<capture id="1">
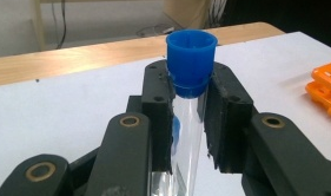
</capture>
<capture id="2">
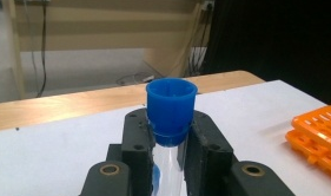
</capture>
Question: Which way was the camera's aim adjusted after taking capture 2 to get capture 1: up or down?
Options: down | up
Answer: down

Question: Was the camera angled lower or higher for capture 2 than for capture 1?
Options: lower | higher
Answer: higher

